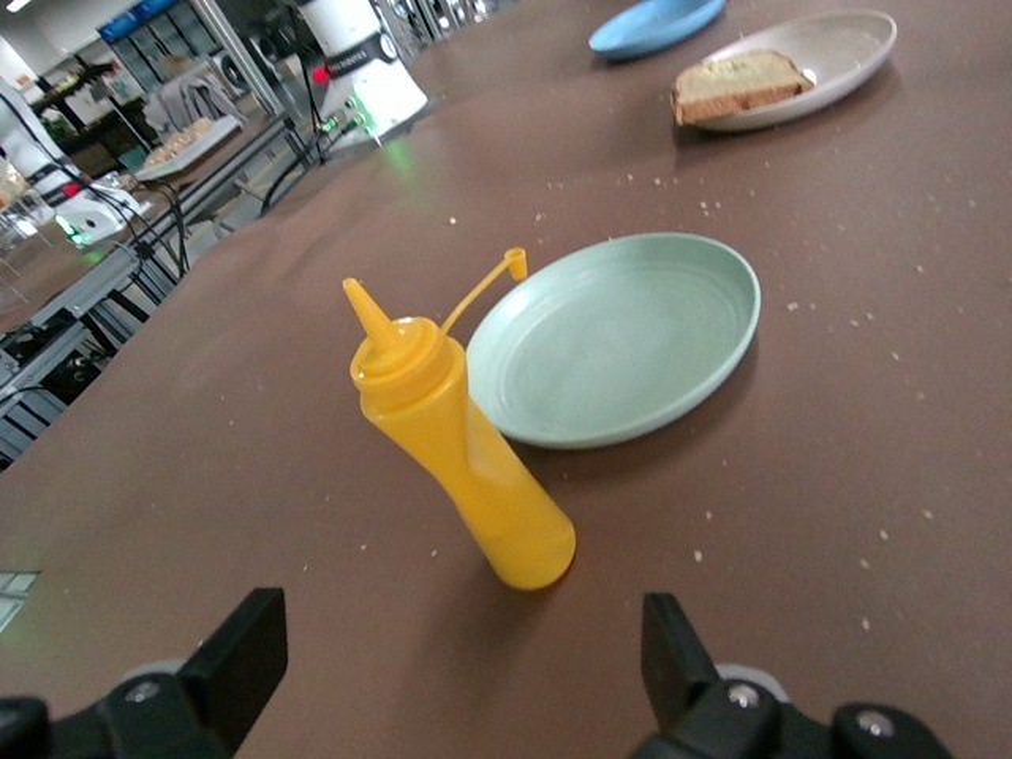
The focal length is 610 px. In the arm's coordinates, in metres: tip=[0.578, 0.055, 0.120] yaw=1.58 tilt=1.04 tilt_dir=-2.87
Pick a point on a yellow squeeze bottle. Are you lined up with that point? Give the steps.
Yellow squeeze bottle: at (408, 367)
Spot straight below the gripper: (613, 755)
Error right in the picture ≈ -0.018 m
Error up in the picture ≈ 0.088 m
Picture right, in the arm's axes = (cos(yaw), sin(yaw)) = (cos(1.58), sin(1.58)) = (-0.009, 1.000)
Picture up, in the arm's axes = (-sin(yaw), cos(yaw)) = (-1.000, -0.009)
Move = error right · picture right + error up · picture up = -0.018 · (-0.009, 1.000) + 0.088 · (-1.000, -0.009) = (-0.088, -0.019) m
Goal = tip + move = (0.578, 0.055) + (-0.088, -0.019) = (0.490, 0.036) m
Distance to move = √((-0.088)² + (-0.019)²) = 0.090 m
Lined up (within 0.02 m)? 0.090 ≥ 0.02, so no
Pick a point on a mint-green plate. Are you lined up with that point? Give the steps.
Mint-green plate: at (606, 347)
Spot straight below the gripper: (613, 755)
Error right in the picture ≈ 0.032 m
Error up in the picture ≈ 0.242 m
Picture right, in the arm's axes = (cos(yaw), sin(yaw)) = (cos(1.58), sin(1.58)) = (-0.009, 1.000)
Picture up, in the arm's axes = (-sin(yaw), cos(yaw)) = (-1.000, -0.009)
Move = error right · picture right + error up · picture up = 0.032 · (-0.009, 1.000) + 0.242 · (-1.000, -0.009) = (-0.242, 0.030) m
Goal = tip + move = (0.578, 0.055) + (-0.242, 0.030) = (0.336, 0.085) m
Distance to move = √((-0.242)² + 0.030²) = 0.244 m
Lined up (within 0.02 m)? 0.244 ≥ 0.02, so no
